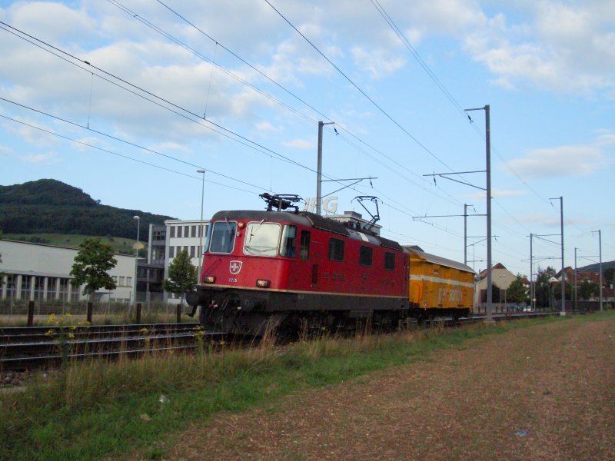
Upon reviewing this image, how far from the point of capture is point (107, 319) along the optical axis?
22.0 metres

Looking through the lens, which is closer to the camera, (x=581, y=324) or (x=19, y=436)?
(x=19, y=436)

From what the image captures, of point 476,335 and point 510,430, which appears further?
point 476,335

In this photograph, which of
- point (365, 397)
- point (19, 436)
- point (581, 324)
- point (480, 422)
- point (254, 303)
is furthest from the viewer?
point (581, 324)

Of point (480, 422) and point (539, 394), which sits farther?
point (539, 394)

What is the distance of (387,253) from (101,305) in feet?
53.5

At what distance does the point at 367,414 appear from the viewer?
7.16 m

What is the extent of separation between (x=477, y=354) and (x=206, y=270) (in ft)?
23.1

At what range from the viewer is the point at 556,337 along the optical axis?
18.4m

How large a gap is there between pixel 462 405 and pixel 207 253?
9.47 meters

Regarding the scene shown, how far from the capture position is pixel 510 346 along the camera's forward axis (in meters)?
15.2

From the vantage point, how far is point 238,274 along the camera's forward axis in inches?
587

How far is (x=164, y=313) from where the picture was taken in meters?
28.1

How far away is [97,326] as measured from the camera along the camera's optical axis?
18281mm

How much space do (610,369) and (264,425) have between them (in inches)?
286

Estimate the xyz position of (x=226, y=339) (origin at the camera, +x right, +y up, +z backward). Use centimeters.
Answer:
(-222, -297, -1622)

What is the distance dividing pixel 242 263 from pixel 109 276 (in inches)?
1292

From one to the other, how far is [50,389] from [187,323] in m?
13.1

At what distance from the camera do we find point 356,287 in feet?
59.6

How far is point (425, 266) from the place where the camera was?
24.7m

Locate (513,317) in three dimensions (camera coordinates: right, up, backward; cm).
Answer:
(1281, -541, -3684)

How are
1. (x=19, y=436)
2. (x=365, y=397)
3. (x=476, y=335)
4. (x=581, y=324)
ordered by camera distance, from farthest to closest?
(x=581, y=324) → (x=476, y=335) → (x=365, y=397) → (x=19, y=436)

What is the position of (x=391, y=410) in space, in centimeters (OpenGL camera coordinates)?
(104, -223, -735)
